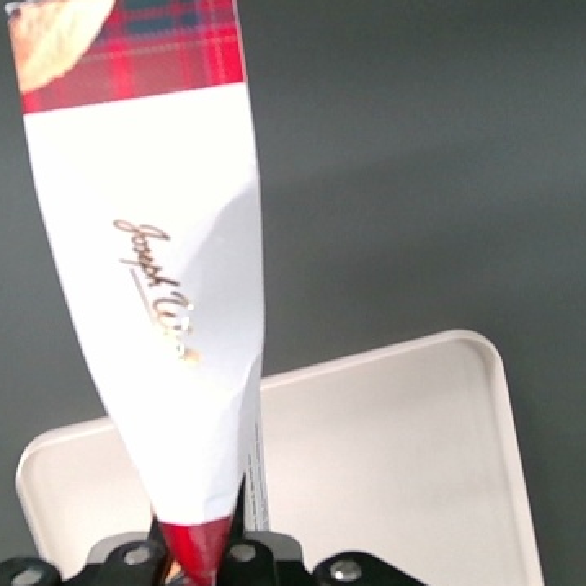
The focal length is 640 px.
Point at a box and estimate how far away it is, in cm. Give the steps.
Pixel: (152, 301)
Endpoints: (68, 310), (263, 278)
Apparent size = √((263 − 68)² + (310 − 278)²) = 198 px
True size ≈ 3.4 cm
Distance = focal length × true size / apparent size = 640 × 3.4 / 198 = 11.0 cm
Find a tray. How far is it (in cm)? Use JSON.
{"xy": [405, 448], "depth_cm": 45.7}
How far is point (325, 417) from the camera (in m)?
0.453
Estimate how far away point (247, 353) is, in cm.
11.2
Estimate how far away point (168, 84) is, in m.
0.106
